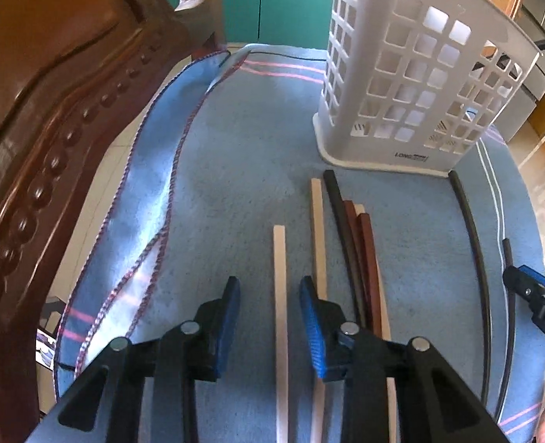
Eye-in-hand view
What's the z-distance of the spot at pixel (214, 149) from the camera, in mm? 162 mm
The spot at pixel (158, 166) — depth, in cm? 15.5 cm
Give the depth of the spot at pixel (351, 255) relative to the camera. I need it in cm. 13.7 cm
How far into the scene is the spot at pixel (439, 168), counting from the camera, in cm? 17.5 cm
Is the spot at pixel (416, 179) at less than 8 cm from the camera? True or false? False
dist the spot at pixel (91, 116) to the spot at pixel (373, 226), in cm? 17.3 cm
